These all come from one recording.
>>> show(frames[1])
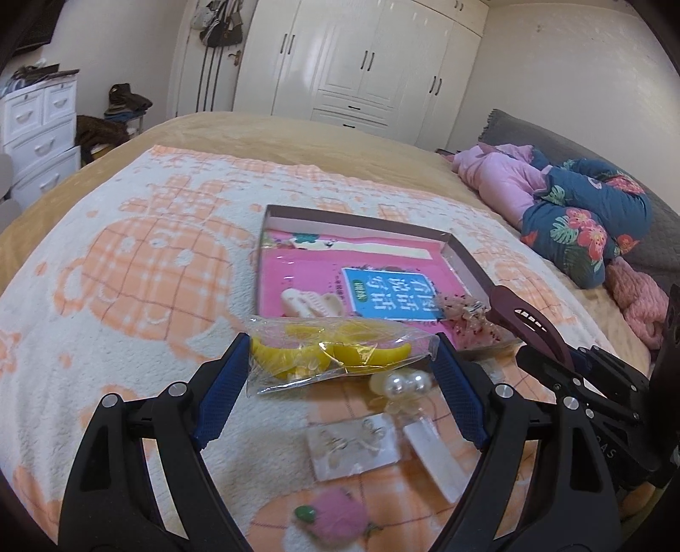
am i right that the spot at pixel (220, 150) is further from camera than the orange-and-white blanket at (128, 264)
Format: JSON {"value": true}
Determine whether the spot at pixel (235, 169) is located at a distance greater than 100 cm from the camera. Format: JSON {"value": false}
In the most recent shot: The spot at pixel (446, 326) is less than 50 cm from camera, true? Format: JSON {"value": true}
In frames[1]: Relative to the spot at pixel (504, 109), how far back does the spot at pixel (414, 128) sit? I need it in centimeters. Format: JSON {"value_cm": 74.5}
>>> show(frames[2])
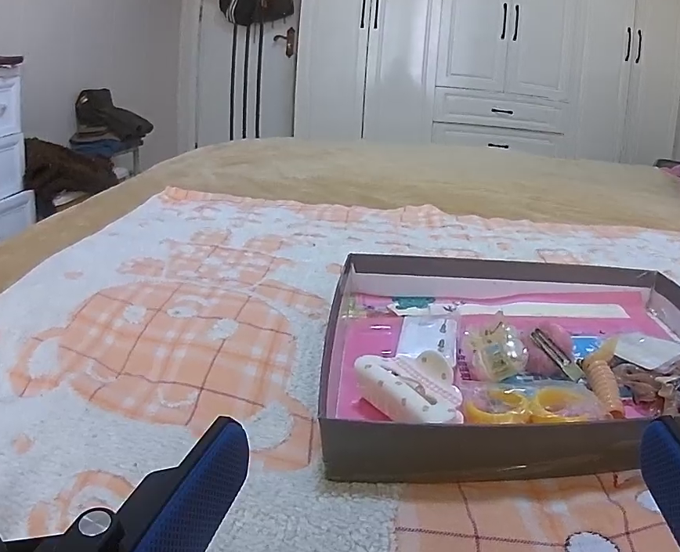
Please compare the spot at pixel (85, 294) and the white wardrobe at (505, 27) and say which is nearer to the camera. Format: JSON {"value": "spot at pixel (85, 294)"}
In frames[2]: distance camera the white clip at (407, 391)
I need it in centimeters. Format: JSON {"value_cm": 24.7}
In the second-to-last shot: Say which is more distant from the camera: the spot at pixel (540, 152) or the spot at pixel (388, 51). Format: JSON {"value": "spot at pixel (388, 51)"}
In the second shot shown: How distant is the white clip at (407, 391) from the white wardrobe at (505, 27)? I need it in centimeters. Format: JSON {"value_cm": 273.3}
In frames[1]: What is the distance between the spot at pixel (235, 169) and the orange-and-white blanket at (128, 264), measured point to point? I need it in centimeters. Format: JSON {"value_cm": 33.9}
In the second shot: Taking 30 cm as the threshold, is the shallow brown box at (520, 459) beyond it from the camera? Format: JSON {"value": false}
